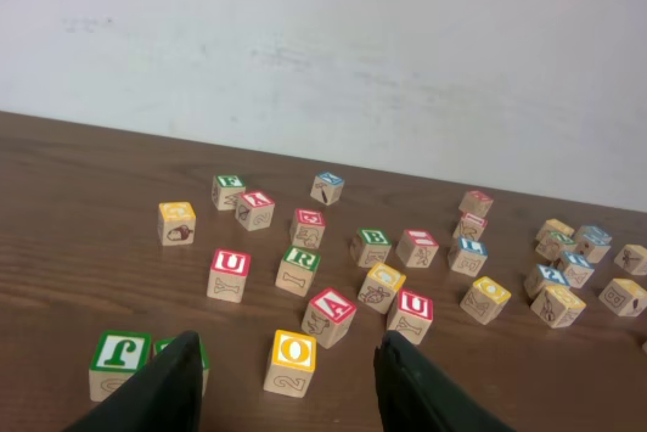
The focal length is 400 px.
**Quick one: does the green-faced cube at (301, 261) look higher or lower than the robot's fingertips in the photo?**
higher

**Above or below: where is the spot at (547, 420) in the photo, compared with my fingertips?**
below

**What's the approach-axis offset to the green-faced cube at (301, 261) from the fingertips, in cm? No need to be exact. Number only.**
23

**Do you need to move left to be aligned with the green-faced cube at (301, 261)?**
no

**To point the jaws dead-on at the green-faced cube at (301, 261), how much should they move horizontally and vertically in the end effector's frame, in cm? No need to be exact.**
right by 1, then down by 12

